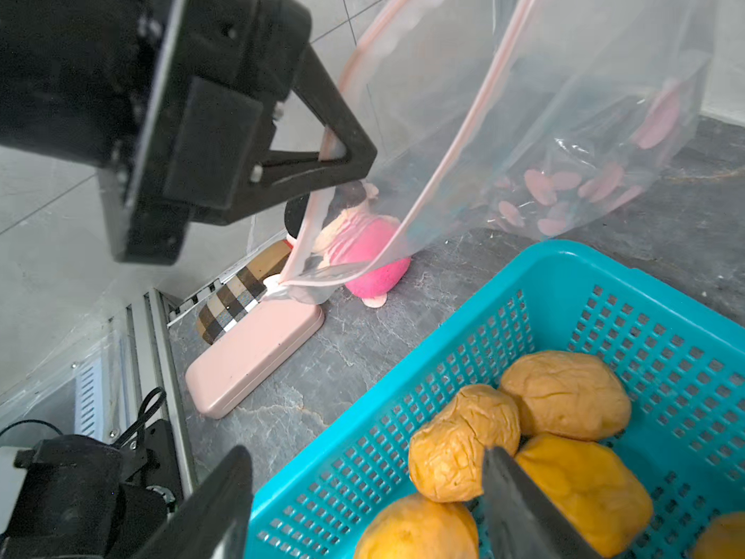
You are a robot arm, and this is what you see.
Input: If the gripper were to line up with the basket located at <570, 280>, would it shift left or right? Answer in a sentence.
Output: To line up with the basket located at <570, 280>, the gripper must shift right.
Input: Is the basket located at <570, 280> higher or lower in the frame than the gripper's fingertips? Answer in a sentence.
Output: The basket located at <570, 280> is higher in the frame.
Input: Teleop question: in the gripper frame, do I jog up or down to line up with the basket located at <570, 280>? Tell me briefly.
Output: Shift down.
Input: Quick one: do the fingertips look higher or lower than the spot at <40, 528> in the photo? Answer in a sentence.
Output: The fingertips are higher in the photo.
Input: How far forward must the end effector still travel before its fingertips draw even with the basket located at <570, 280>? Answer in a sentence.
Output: The approach depth from the fingertips to the basket located at <570, 280> is about 17.3 centimetres.
